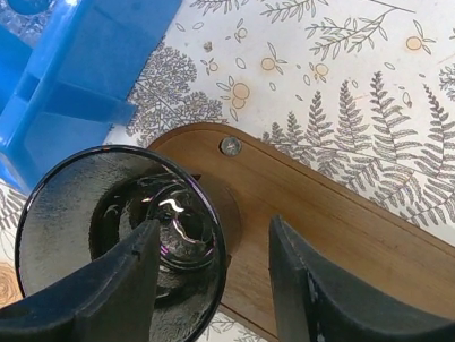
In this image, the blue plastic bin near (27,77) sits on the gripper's left.
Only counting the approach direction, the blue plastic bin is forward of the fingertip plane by eight centimetres.
